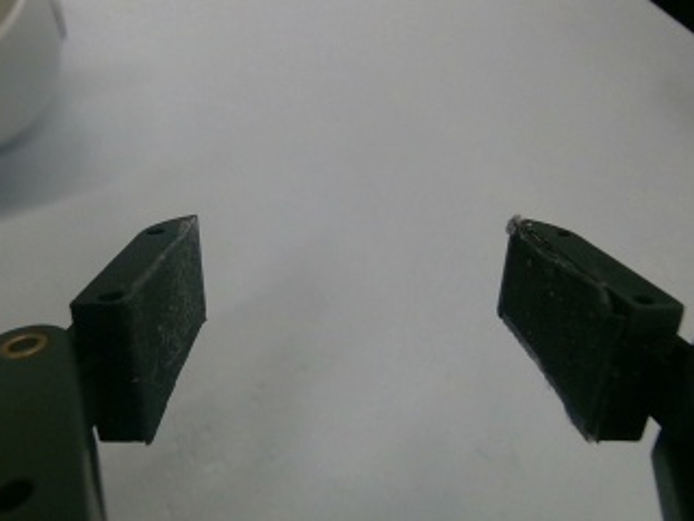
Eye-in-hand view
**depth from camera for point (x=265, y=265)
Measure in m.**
0.181 metres

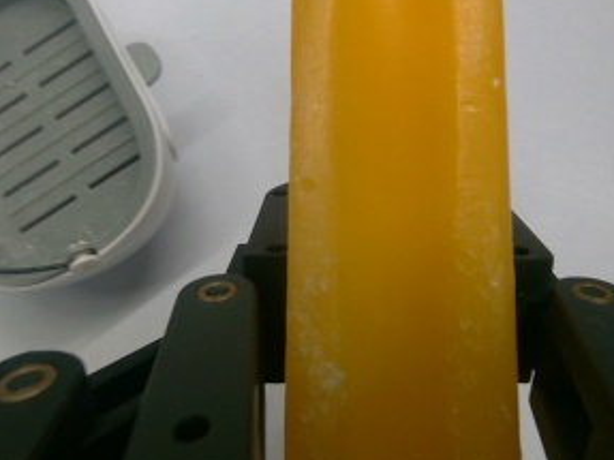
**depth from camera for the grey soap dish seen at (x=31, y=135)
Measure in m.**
0.192 metres

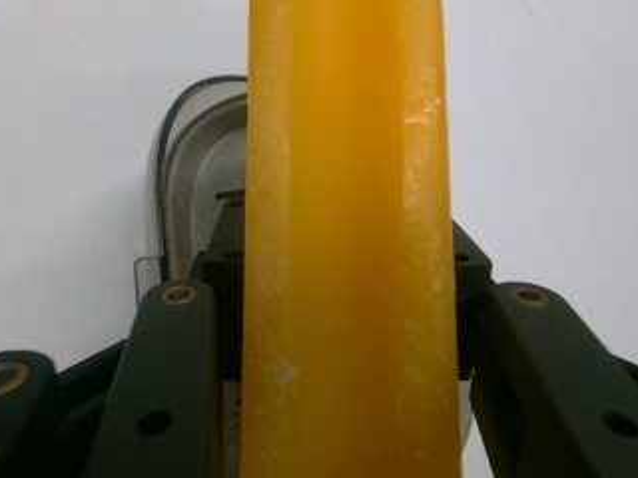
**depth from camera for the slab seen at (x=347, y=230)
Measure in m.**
0.072 metres

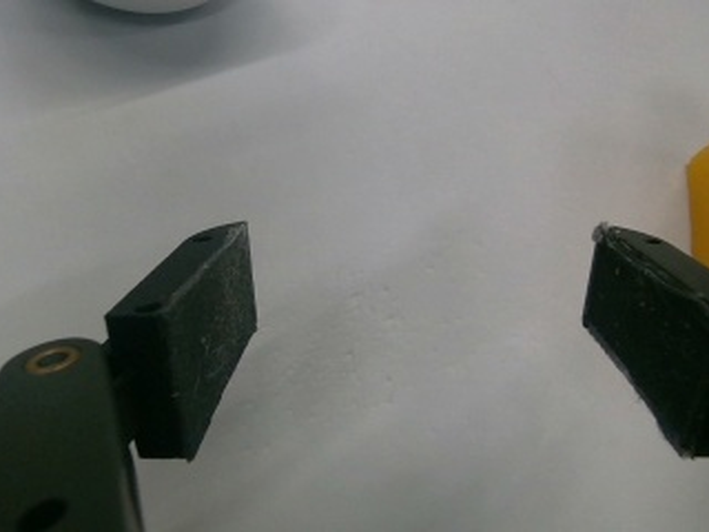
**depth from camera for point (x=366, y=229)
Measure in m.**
0.157 metres

